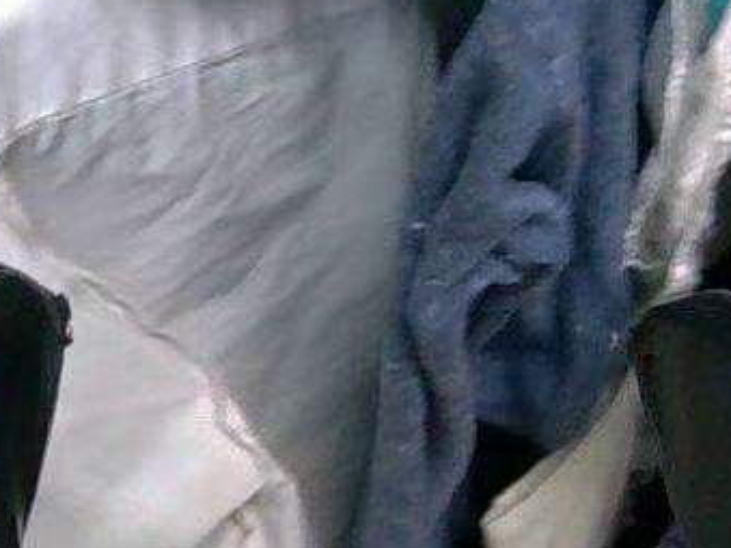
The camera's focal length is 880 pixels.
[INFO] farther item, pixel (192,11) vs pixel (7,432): pixel (192,11)
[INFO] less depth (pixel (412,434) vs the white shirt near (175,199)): pixel (412,434)
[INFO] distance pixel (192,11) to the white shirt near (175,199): 59 mm
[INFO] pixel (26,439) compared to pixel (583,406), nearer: pixel (26,439)
